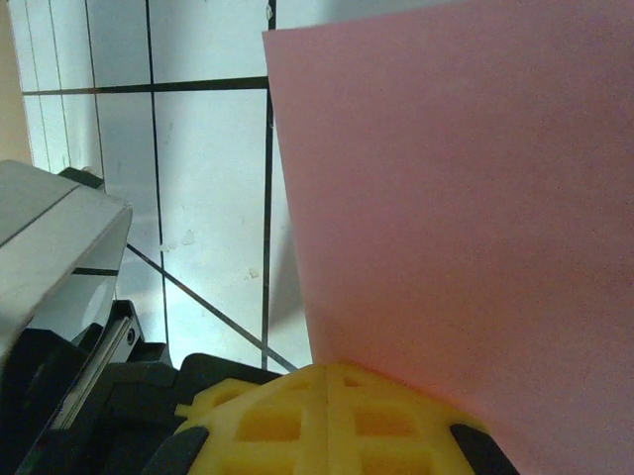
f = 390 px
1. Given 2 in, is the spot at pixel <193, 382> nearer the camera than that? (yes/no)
no
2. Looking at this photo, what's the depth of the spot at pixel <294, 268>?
In this image, the depth of the spot at pixel <294, 268> is roughly 13.5 cm.
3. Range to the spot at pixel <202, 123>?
The spot at pixel <202, 123> sits 16.5 cm from the camera.
